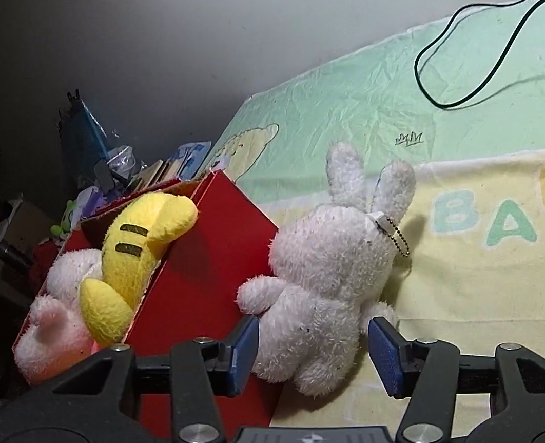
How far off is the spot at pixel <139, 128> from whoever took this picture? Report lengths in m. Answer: 0.938
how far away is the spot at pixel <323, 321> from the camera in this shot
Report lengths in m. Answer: 0.217
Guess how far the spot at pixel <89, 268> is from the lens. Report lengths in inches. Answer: 10.6
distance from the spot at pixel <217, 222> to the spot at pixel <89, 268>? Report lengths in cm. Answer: 11.8
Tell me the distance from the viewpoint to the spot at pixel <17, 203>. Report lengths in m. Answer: 1.166
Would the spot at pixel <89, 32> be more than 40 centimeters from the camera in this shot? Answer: Yes
